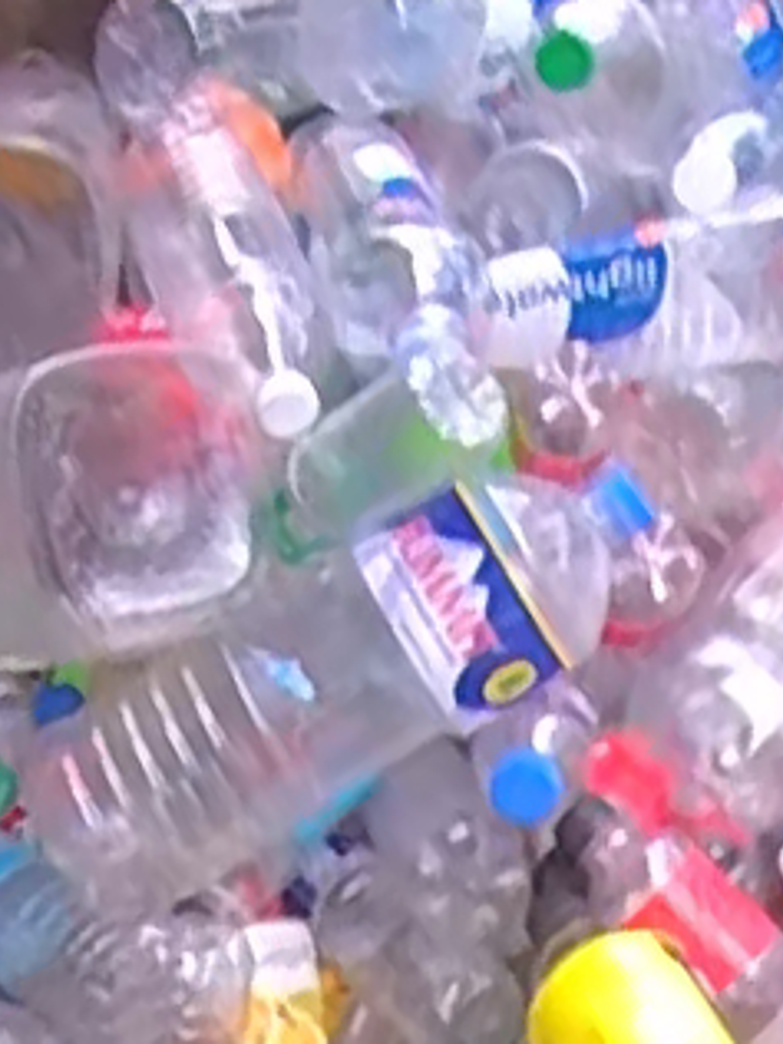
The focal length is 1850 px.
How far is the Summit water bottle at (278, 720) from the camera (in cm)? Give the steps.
Edge pixels: (48, 859), (595, 522)
Physical span ≈ 30.5 cm
Span in pixels = sqrt((595 - 48)^2 + (859 - 522)^2) = 642 px
Depth = focal length * physical span / span in pixels = 1850 * 30.5 / 642 = 87.9 cm
